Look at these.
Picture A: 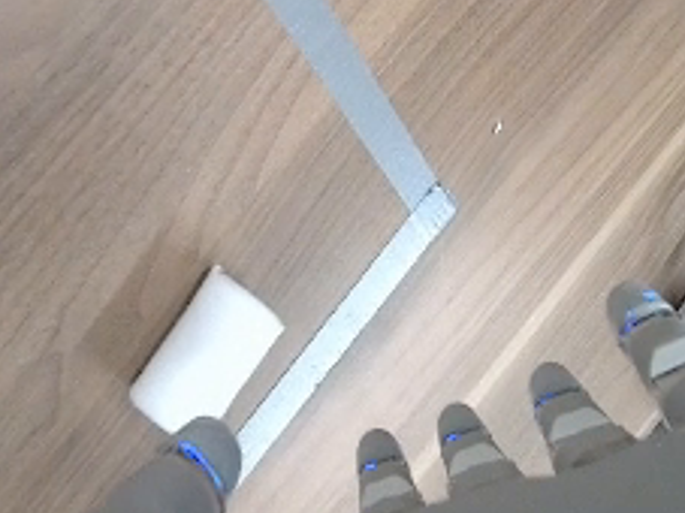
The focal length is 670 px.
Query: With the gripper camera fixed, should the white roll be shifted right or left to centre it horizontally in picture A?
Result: Right
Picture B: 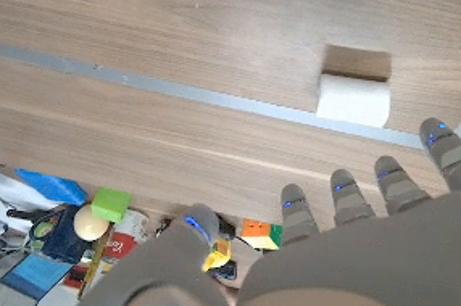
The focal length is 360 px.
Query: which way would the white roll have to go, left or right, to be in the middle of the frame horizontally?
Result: Left
